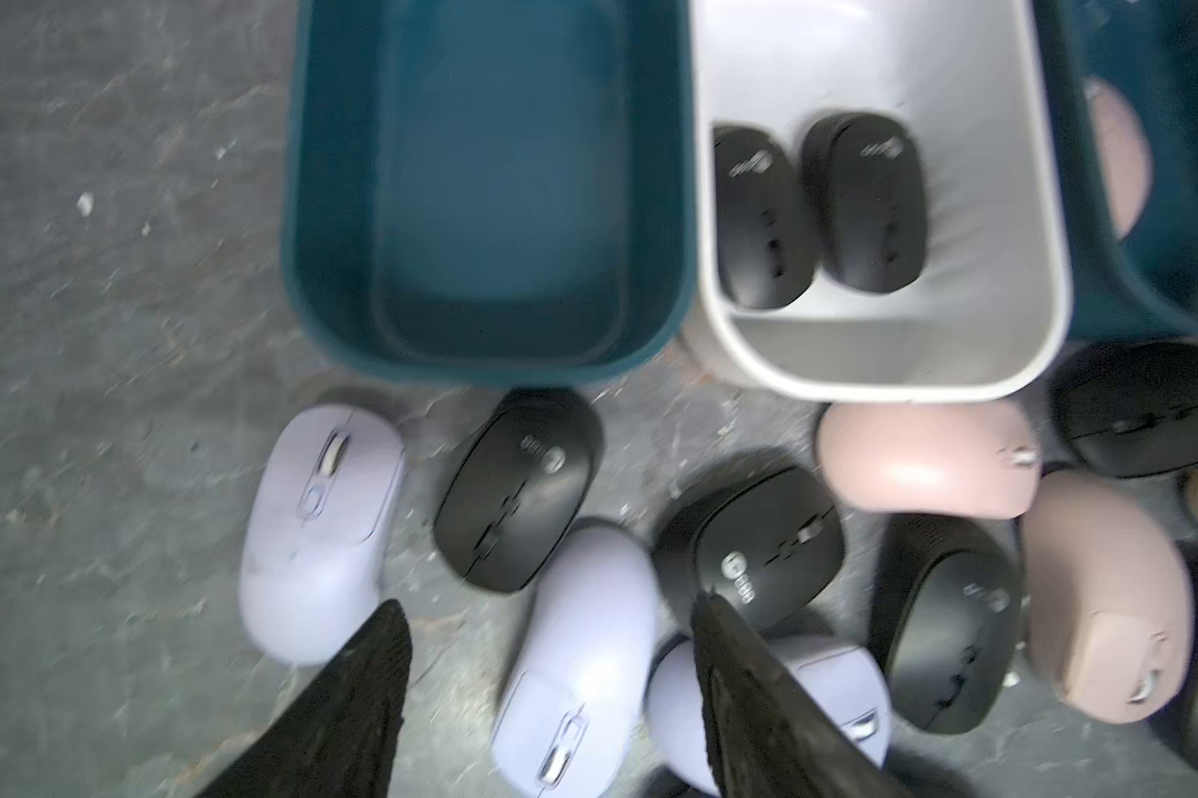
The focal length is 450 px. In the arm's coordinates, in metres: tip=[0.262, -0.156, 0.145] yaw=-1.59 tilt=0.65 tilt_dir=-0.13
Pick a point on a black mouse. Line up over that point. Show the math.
Black mouse: pixel (515, 490)
Spot straight below the gripper: (533, 541)
Error right in the image ≈ -0.008 m
Error up in the image ≈ 0.022 m
Image right, in the arm's axes = (cos(yaw), sin(yaw)) = (cos(-1.59), sin(-1.59)) = (-0.019, -1.000)
Image up, in the arm's axes = (-sin(yaw), cos(yaw)) = (1.000, -0.019)
Move = error right · image right + error up · image up = -0.008 · (-0.019, -1.000) + 0.022 · (1.000, -0.019) = (0.022, 0.008) m
Target = tip + move = (0.262, -0.156) + (0.022, 0.008) = (0.284, -0.148) m
Distance to move = √(0.022² + 0.008²) = 0.023 m
Lined up before the move (within 0.02 m)? 0.023 ≥ 0.02, so no
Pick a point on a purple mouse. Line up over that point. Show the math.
Purple mouse: pixel (573, 690)
Spot straight below the gripper: (533, 541)
Error right in the image ≈ 0.017 m
Error up in the image ≈ -0.056 m
Image right, in the arm's axes = (cos(yaw), sin(yaw)) = (cos(-1.59), sin(-1.59)) = (-0.019, -1.000)
Image up, in the arm's axes = (-sin(yaw), cos(yaw)) = (1.000, -0.019)
Move = error right · image right + error up · image up = 0.017 · (-0.019, -1.000) + (-0.056) · (1.000, -0.019) = (-0.056, -0.016) m
Target = tip + move = (0.262, -0.156) + (-0.056, -0.016) = (0.206, -0.172) m
Distance to move = √((-0.056)² + (-0.016)²) = 0.058 m
Lined up before the move (within 0.02 m)? 0.058 ≥ 0.02, so no
